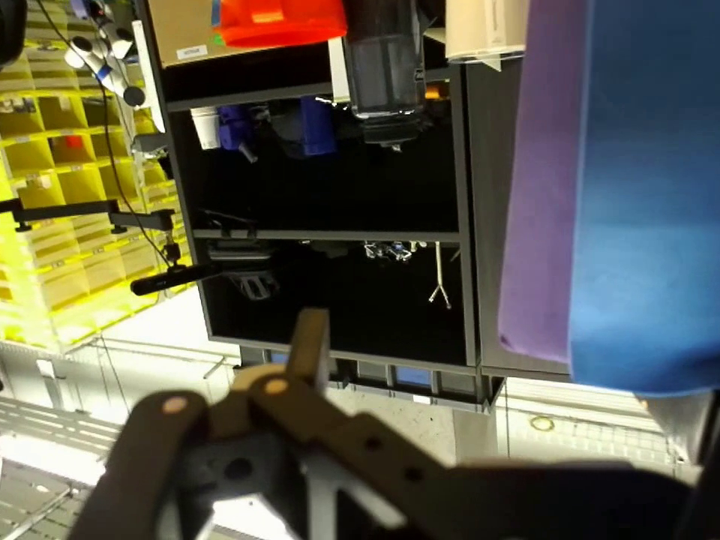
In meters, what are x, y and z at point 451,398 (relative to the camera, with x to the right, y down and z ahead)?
(0.241, 0.337, 1.431)

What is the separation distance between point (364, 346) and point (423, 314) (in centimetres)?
18.4

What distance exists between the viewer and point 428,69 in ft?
3.980

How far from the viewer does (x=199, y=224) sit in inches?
65.25

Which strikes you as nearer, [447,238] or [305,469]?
[305,469]

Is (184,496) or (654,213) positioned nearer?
(184,496)

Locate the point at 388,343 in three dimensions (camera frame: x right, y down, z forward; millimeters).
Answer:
(77, 200, 1488)

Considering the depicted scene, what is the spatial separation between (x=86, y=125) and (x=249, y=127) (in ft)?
7.697

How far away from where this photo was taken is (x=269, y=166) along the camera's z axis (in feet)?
5.347

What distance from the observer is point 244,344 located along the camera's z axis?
1731mm

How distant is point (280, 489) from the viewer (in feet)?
0.377

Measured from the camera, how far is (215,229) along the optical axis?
1.626m

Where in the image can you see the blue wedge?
(686,226)

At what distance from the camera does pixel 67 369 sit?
594.9cm

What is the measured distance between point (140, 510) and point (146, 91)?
10.889 ft

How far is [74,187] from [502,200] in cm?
300.5

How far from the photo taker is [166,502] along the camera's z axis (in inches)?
3.29

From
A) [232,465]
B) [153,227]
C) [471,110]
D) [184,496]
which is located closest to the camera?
[184,496]
